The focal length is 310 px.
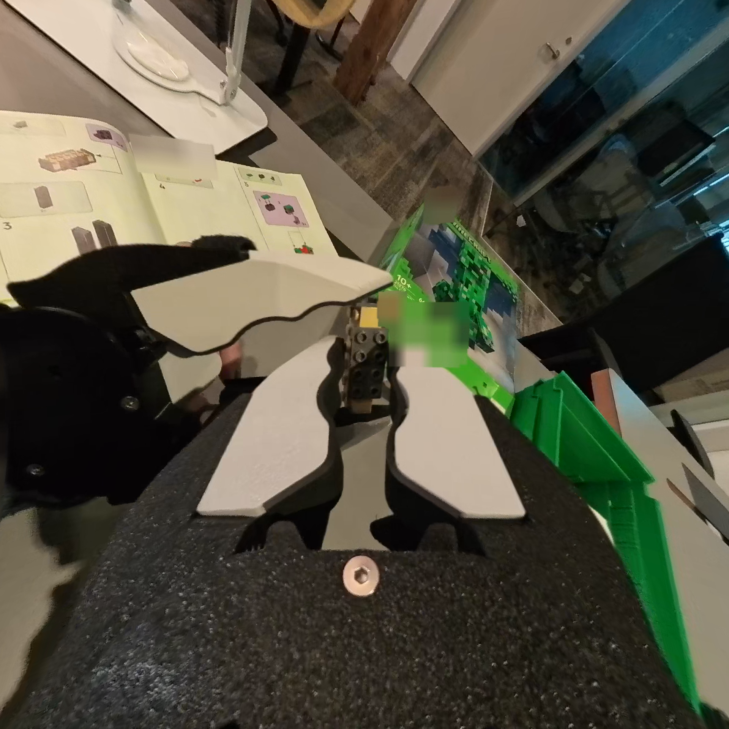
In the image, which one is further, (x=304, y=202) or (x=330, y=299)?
(x=304, y=202)

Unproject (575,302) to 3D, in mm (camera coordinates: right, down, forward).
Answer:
(2108, -623, 3052)

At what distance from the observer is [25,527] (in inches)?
7.00

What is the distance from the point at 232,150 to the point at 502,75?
3.574 m

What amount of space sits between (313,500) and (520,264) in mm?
3231

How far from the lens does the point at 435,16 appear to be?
8.363 feet

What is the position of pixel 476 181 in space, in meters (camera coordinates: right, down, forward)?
(1.096, -1.790, 2.988)

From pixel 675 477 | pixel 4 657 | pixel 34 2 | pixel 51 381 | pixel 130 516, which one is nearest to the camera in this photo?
pixel 130 516

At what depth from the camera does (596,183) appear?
296.0 cm

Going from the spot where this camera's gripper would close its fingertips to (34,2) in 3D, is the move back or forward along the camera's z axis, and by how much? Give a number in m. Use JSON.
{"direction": "forward", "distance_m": 0.159}

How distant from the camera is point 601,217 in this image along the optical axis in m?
2.934

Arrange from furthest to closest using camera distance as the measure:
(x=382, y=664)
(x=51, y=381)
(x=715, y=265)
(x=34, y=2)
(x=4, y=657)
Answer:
1. (x=715, y=265)
2. (x=34, y=2)
3. (x=4, y=657)
4. (x=51, y=381)
5. (x=382, y=664)

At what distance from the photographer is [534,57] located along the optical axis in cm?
258.6

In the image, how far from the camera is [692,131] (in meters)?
3.670

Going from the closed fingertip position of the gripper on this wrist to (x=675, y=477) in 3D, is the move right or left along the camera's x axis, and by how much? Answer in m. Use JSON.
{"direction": "right", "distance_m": 0.604}

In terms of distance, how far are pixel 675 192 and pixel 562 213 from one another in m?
2.895

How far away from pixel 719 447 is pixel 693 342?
3.163m

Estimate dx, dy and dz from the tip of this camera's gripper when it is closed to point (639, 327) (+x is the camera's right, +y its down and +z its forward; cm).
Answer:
(88.3, -11.1, 84.0)

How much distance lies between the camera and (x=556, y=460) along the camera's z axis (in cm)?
29.0

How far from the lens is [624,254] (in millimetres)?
2924

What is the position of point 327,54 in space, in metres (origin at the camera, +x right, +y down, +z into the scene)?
(-0.267, -2.210, 2.180)

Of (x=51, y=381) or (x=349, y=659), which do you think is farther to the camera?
(x=51, y=381)

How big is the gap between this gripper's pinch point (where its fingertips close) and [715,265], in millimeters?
1252

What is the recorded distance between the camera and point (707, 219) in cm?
388.4

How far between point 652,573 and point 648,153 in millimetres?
5479

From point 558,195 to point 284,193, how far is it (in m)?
3.239

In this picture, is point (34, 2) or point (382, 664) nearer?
point (382, 664)
